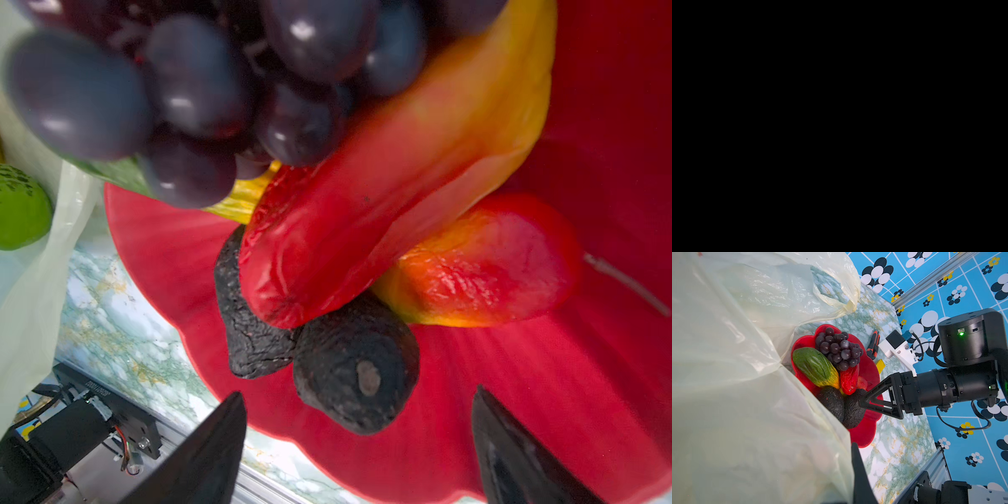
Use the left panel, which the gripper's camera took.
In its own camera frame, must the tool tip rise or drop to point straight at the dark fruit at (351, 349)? Up, as the camera sees it.
